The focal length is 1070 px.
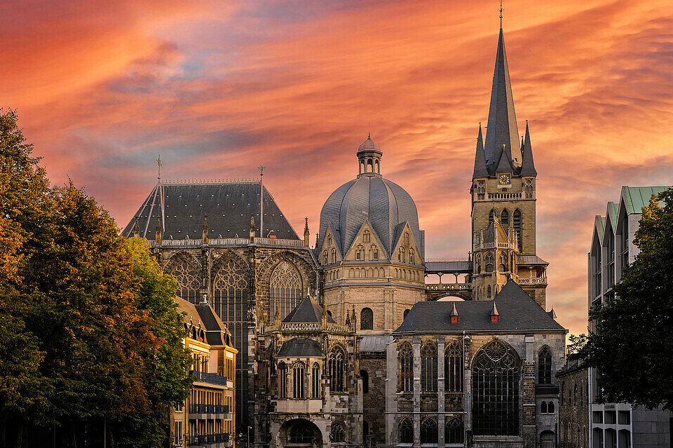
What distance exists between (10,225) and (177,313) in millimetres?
23249

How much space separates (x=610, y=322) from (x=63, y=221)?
75.3 feet

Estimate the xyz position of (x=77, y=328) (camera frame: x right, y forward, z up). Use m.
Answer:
(-10.49, 43.35, -4.23)

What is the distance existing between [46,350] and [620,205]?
31.3 meters

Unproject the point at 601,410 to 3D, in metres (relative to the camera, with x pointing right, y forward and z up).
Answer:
(14.98, 60.58, -10.55)

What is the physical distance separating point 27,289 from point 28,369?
211 inches

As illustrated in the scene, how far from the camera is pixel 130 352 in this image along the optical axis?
4843 cm

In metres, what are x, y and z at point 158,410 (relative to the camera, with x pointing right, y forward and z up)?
(-9.69, 58.10, -10.12)

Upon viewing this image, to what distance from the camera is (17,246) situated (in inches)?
1517

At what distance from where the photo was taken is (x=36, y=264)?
4408cm

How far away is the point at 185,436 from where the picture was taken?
75795 mm

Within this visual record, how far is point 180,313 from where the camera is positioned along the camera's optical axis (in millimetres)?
64843

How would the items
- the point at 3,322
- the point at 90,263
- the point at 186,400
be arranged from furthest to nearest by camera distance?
the point at 186,400 → the point at 90,263 → the point at 3,322

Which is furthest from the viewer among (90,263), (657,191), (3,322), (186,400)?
(186,400)

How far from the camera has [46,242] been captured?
4349 cm

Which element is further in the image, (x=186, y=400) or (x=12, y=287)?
(x=186, y=400)

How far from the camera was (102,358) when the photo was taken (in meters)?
46.5

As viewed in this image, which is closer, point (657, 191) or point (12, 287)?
point (12, 287)

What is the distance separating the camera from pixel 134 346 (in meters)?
48.3

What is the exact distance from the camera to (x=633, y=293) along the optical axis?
4081cm

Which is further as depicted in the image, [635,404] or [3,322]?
[635,404]

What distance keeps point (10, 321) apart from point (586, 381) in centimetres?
5192

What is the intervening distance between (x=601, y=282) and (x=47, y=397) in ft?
115
